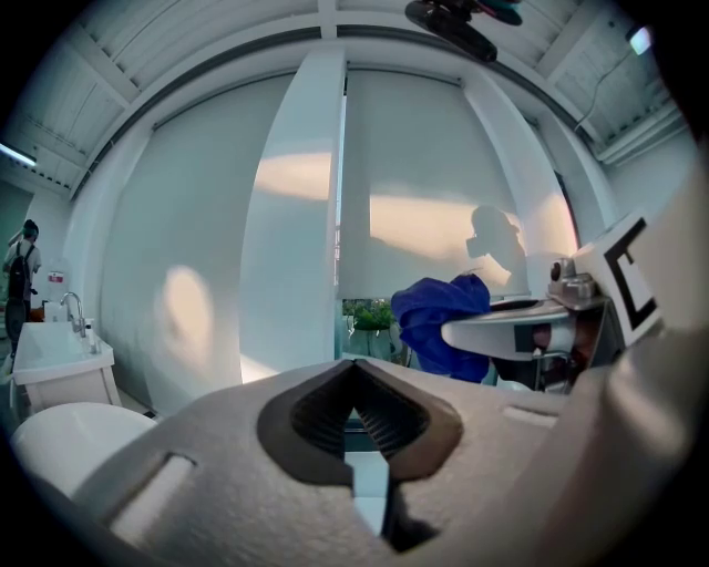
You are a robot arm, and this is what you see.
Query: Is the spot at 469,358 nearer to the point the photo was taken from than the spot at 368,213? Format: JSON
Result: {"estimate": true}
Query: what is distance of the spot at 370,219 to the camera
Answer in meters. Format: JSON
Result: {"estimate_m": 0.514}
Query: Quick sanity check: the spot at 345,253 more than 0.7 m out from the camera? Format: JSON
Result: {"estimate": false}
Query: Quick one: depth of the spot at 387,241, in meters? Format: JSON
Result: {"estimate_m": 0.508}
